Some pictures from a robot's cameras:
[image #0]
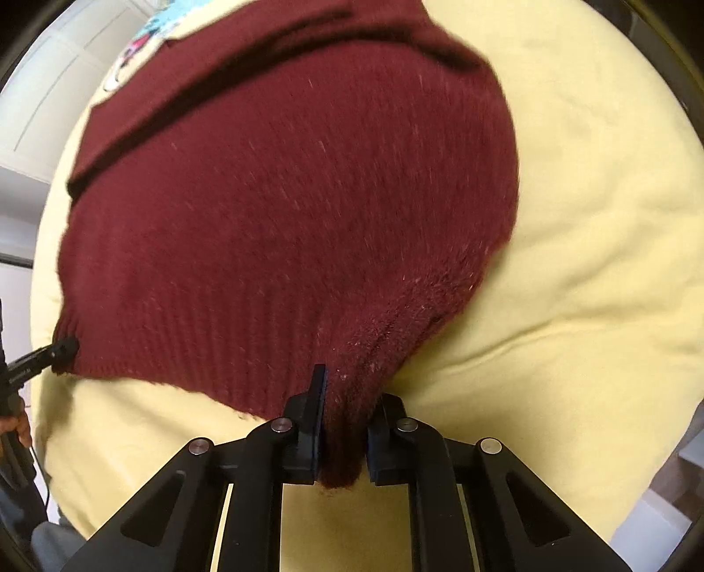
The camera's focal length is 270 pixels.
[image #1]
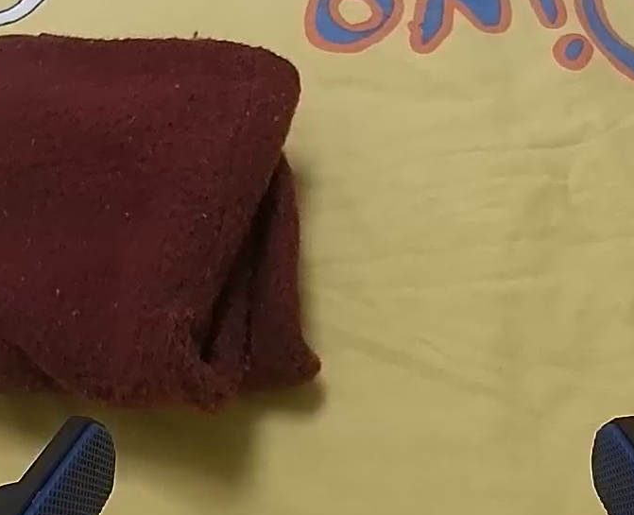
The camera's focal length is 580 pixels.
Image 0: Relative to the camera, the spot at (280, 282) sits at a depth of five inches.
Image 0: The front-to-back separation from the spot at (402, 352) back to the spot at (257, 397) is two inches.
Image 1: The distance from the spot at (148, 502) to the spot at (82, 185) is six inches.
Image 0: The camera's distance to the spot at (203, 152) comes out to six inches.
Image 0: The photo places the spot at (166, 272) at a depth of six inches.
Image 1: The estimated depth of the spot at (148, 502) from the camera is ten inches.
